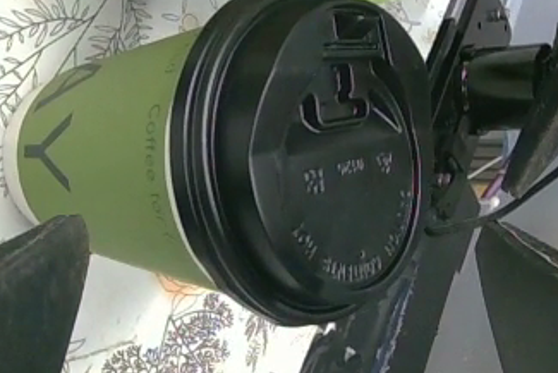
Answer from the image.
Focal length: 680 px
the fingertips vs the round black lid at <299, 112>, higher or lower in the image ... lower
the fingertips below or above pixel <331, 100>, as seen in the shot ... below
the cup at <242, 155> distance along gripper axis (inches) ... 0.4
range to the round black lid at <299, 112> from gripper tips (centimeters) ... 2.9
